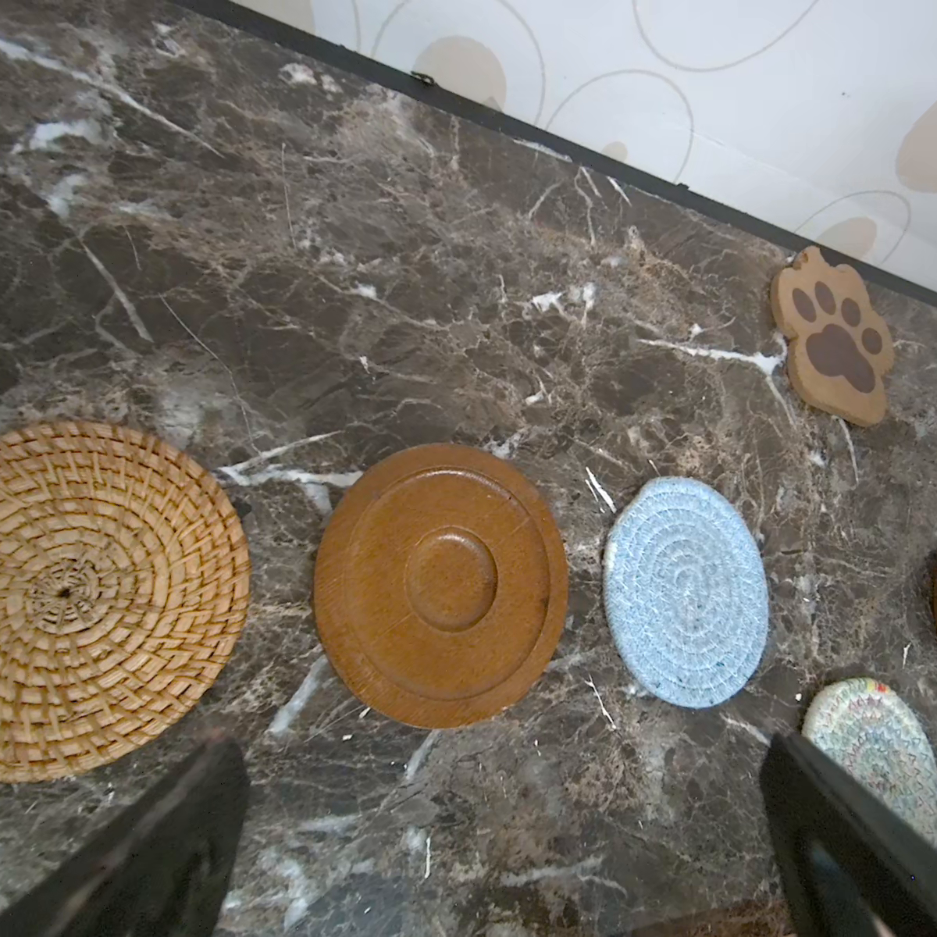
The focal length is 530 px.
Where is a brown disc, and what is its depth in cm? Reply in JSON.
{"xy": [443, 551], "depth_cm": 22.4}
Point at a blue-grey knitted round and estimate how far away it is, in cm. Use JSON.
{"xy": [687, 587], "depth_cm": 27.2}
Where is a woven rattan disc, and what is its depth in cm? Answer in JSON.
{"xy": [41, 610], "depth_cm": 17.0}
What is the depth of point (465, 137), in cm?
29.1
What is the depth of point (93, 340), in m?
0.20
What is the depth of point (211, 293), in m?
0.22
